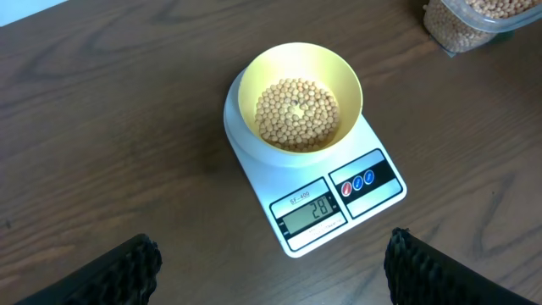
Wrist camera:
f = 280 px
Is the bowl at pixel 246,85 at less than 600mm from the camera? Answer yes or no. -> yes
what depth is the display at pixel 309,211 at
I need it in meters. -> 0.293m
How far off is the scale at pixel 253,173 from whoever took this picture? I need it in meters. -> 0.300m
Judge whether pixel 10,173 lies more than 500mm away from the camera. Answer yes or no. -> no
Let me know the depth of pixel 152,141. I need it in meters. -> 0.338m
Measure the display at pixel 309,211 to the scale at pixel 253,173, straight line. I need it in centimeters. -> 7.2cm
